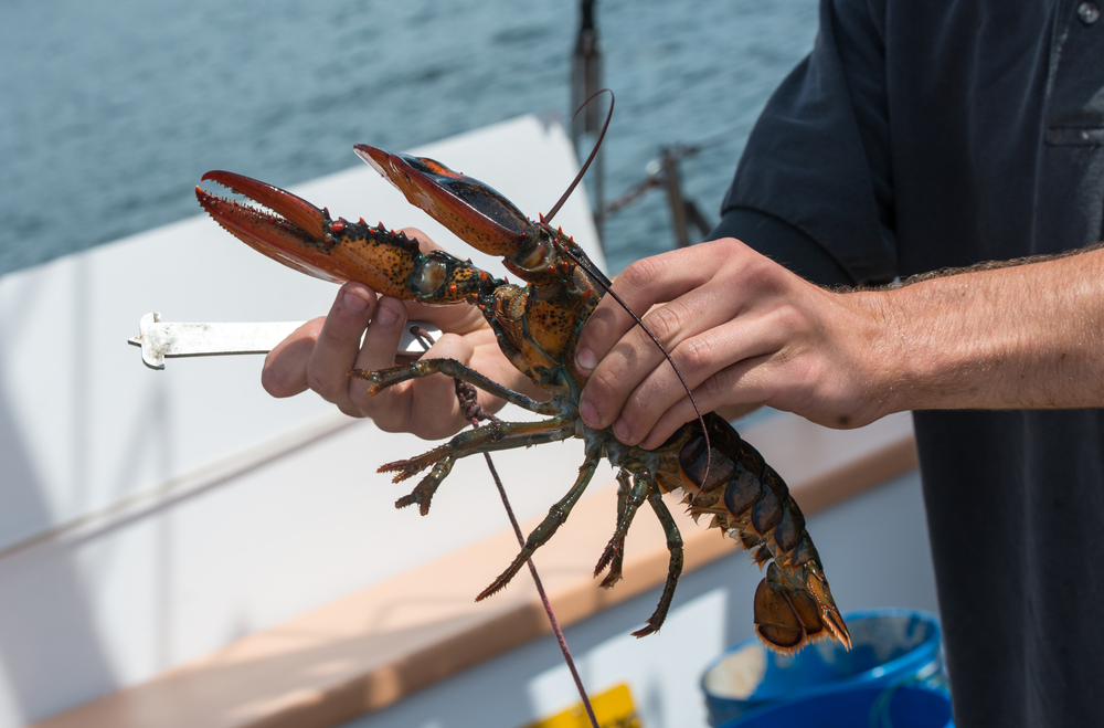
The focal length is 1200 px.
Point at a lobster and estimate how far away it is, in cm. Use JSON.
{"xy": [553, 370], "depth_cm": 59.0}
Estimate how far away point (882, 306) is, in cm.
49.9
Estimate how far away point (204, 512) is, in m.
0.873
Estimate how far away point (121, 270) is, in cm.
87.9
